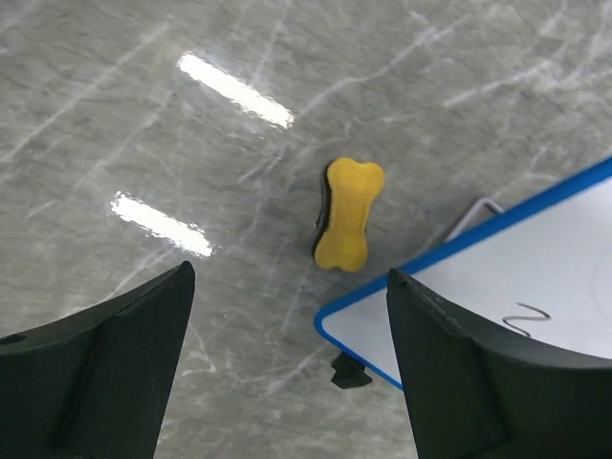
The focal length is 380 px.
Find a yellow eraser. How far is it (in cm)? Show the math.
Pixel: (354, 184)
Edge pixels: (341, 267), (356, 161)
Size in pixels = √((356 - 341)² + (267 - 161)²) = 107 px
Real size ≈ 7.0 cm
Depth = focal length · real size / size in pixels = 380 · 7.0 / 107 = 24.9 cm
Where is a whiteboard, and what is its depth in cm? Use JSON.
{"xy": [532, 270], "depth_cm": 16.4}
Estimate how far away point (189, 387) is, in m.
0.277
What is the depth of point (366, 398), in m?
0.300
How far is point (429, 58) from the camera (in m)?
0.247
